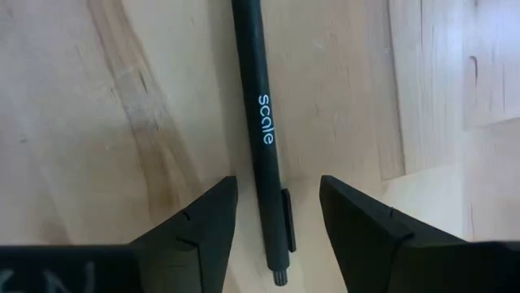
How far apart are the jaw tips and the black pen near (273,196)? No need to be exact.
Approx. 1cm.
